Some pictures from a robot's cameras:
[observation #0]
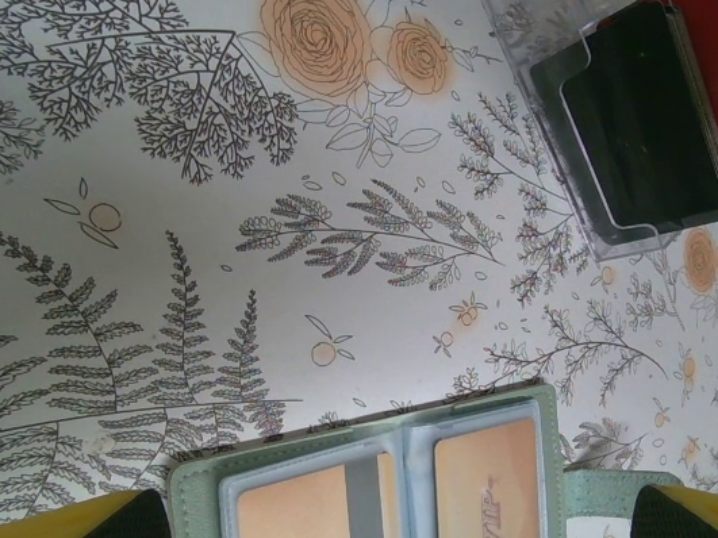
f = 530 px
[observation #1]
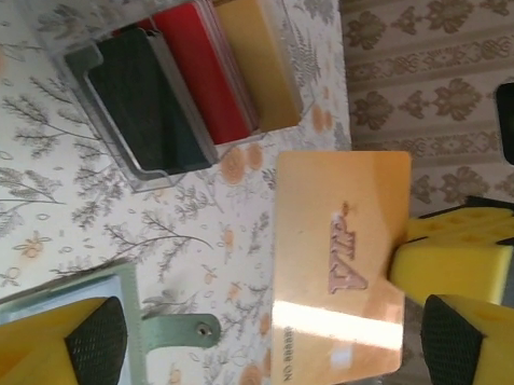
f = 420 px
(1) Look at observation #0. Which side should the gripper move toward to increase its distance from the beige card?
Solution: left
